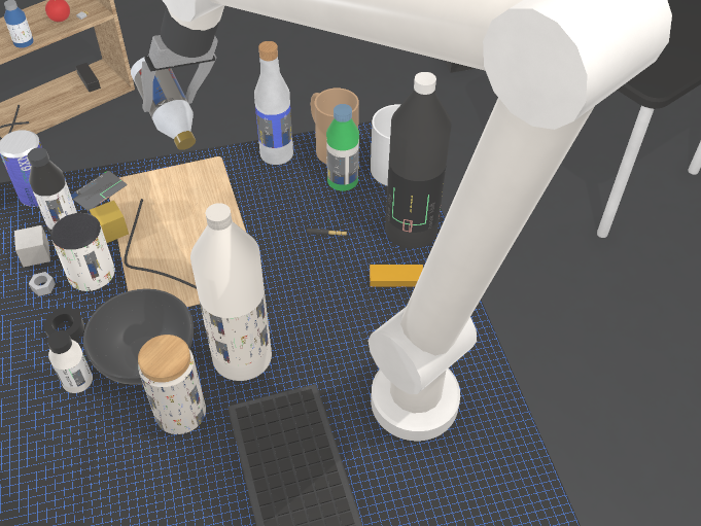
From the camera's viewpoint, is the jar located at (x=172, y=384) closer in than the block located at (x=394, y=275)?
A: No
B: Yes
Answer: B: Yes
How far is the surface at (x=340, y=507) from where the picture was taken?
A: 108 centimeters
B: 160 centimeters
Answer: A: 108 centimeters
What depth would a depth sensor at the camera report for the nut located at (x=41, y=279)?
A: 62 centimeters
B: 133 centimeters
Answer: B: 133 centimeters
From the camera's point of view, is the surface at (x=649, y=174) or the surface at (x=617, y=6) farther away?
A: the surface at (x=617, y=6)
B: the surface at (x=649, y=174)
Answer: B: the surface at (x=649, y=174)
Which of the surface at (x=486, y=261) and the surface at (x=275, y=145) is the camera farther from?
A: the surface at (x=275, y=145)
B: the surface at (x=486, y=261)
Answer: A: the surface at (x=275, y=145)
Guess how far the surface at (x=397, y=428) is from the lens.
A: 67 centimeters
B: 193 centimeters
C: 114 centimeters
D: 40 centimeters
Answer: C: 114 centimeters
